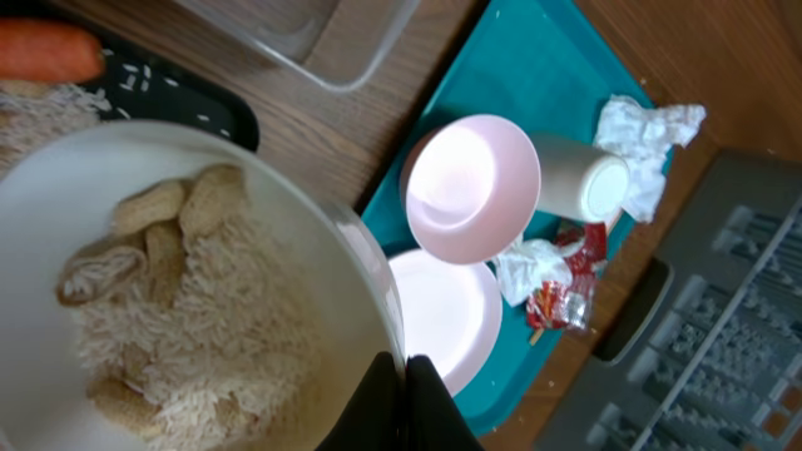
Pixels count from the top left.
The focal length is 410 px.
I'm curious how wide the pink bowl is. [mm] Answer: 112 mm.
Between the black tray at (x=171, y=95) and the pink bowl, what's closest to the camera? Answer: The black tray.
